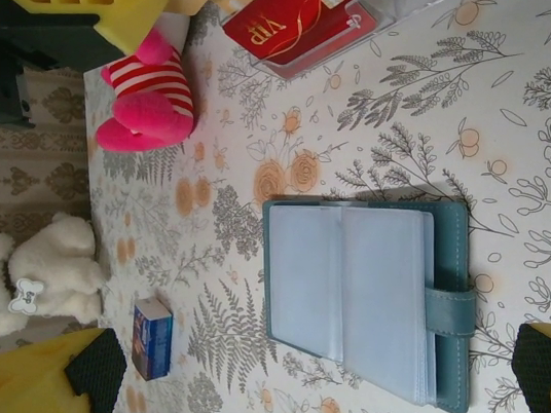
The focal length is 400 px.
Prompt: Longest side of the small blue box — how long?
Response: It measures roughly 8.6cm.

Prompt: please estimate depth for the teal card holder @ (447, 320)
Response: Estimated at 18.5cm.

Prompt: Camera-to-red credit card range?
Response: It's about 22.9cm away.

